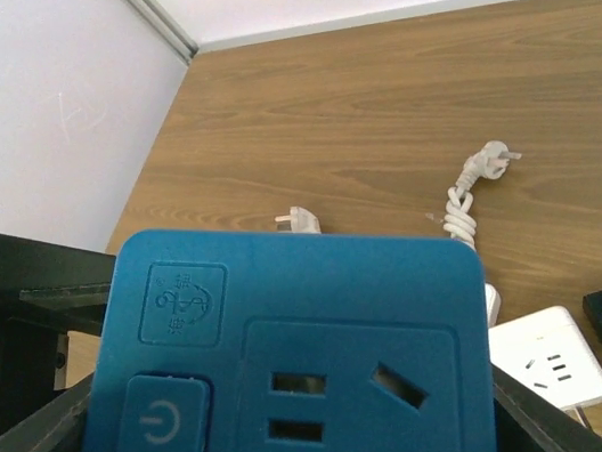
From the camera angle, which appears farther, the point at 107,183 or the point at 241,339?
the point at 107,183

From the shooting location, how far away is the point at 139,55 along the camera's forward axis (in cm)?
72.6

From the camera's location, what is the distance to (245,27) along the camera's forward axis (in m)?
0.71

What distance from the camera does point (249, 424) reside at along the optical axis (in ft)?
0.22

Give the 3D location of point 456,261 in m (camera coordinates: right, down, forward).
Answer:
(0.025, 0.006, 0.072)

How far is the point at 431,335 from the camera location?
69 mm

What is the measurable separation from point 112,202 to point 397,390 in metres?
0.72

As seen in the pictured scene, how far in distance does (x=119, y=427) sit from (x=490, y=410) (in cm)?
5.6

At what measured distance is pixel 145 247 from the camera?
7.4cm

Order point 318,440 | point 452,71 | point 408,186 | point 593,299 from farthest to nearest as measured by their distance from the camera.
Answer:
point 452,71, point 408,186, point 593,299, point 318,440

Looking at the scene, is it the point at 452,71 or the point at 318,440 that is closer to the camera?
the point at 318,440

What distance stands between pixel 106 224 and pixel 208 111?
24.5cm

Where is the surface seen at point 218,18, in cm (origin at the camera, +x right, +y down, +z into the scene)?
(-13.2, -33.1, 70.5)

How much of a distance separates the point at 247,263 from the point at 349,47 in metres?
0.55

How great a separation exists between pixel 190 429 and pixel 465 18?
0.54 m

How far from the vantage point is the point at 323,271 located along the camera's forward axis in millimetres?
72

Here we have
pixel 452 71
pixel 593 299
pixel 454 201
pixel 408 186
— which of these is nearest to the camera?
pixel 593 299

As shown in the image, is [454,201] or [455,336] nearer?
[455,336]

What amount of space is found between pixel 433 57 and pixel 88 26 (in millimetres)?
500

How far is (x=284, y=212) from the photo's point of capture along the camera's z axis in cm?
50.9

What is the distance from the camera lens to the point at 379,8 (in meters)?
0.59

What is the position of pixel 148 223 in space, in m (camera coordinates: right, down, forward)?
(-0.214, -0.004, 0.621)

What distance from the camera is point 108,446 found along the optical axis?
6.6 centimetres
